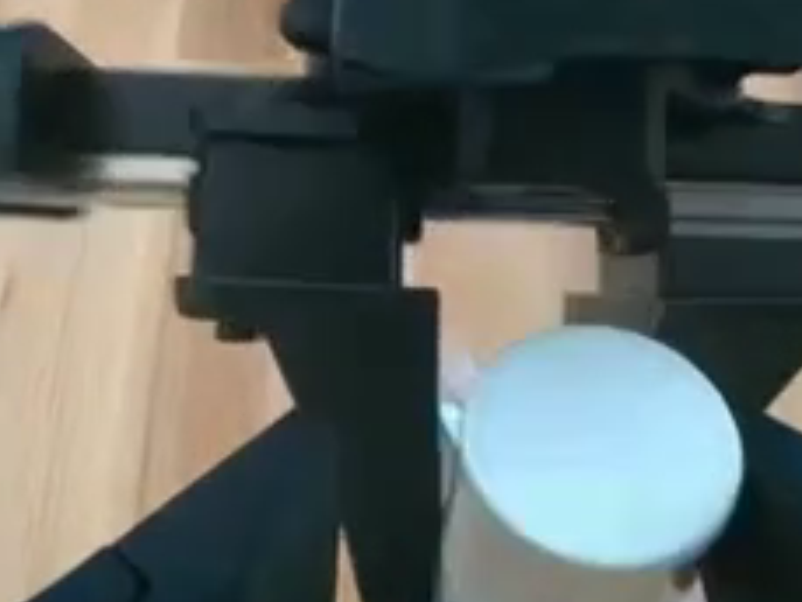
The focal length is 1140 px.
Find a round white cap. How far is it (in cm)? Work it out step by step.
Pixel: (597, 428)
Edge pixels: (464, 448), (740, 448)
Apparent size = 740 - 464 = 276 px
True size ≈ 2.1 cm
Depth = focal length · true size / apparent size = 1140 · 2.1 / 276 = 8.7 cm
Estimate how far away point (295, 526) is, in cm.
8.0
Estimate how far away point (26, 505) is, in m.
0.317
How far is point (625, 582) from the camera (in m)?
0.079
